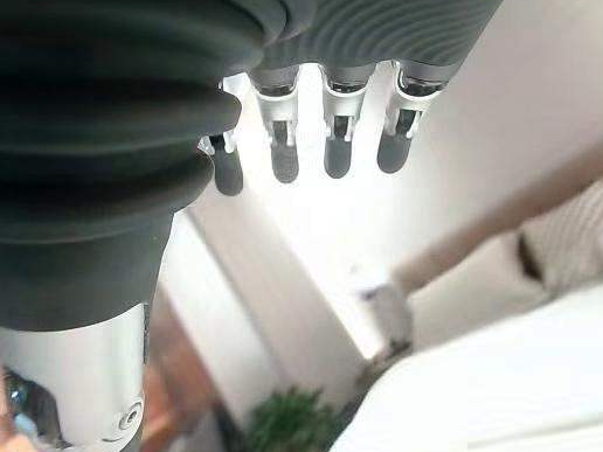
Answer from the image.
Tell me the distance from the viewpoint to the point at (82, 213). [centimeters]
It's roughly 5.1 cm from the lens.
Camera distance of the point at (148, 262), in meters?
Estimated at 0.074 m.
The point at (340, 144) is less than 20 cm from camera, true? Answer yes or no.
yes
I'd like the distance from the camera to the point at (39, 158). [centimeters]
About 4.8 cm from the camera.
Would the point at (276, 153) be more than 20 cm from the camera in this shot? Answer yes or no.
no
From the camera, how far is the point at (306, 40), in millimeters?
90 mm.
